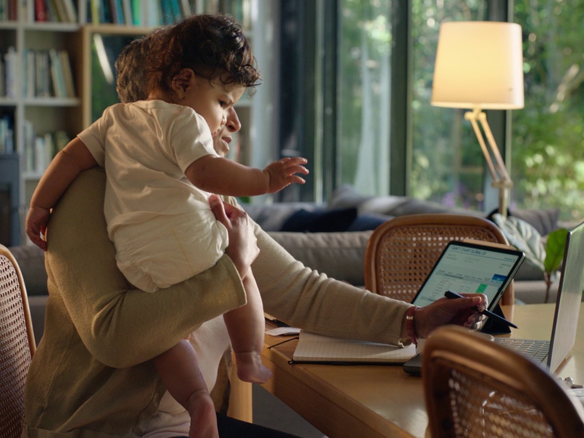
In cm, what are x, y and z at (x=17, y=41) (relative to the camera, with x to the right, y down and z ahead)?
(-209, -135, 594)

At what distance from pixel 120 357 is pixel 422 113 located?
364 cm

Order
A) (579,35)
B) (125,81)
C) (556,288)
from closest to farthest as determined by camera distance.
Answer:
(125,81) < (556,288) < (579,35)

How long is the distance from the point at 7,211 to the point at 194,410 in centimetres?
469

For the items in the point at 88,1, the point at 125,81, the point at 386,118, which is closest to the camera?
the point at 125,81

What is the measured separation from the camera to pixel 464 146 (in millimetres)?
4172

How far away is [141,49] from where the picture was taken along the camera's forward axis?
140 centimetres

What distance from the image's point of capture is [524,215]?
10.1ft

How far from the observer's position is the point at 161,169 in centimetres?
121

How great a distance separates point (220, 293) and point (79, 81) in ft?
17.2

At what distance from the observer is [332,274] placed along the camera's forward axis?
8.04 feet

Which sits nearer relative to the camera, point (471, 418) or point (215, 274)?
point (471, 418)

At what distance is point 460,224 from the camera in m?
1.91

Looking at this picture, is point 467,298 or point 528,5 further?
point 528,5

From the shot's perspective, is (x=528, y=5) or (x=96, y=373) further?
(x=528, y=5)

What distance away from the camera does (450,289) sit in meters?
1.50

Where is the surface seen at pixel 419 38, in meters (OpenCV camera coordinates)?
(0.74, -1.05, 4.54)

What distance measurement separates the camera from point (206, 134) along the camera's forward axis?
1238 millimetres

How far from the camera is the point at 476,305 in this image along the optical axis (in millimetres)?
1318

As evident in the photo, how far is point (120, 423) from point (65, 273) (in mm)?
242

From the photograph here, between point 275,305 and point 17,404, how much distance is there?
499 millimetres

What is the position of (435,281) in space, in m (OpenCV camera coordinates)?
(0.29, 0.12, 1.55)

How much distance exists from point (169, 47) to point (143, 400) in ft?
1.92
